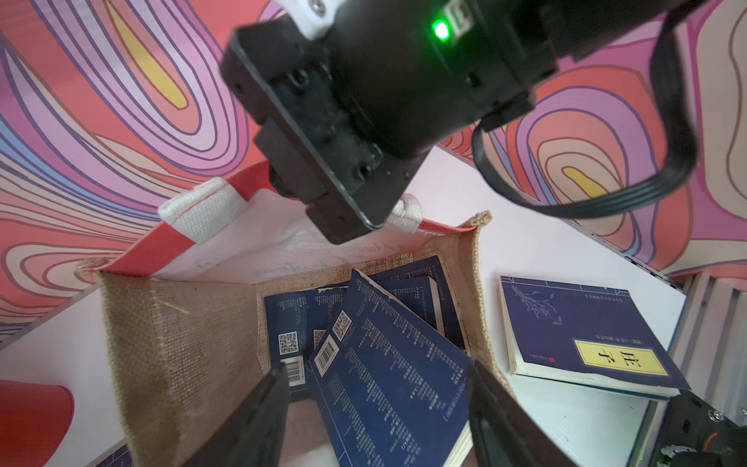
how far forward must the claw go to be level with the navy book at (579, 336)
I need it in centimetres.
18.6 cm

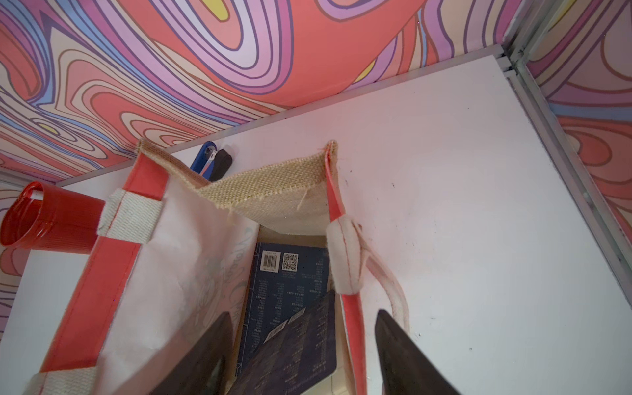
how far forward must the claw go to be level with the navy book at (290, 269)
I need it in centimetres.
20.8 cm

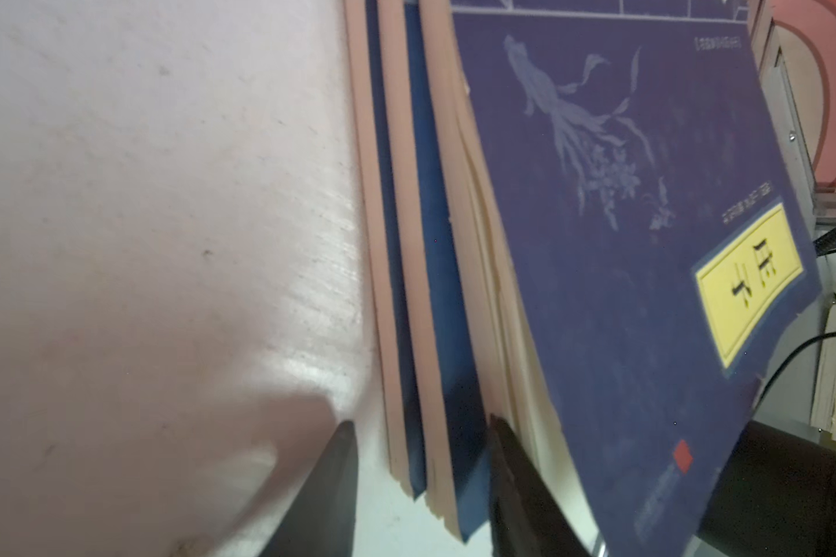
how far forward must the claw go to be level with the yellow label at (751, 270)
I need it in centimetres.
7.5 cm

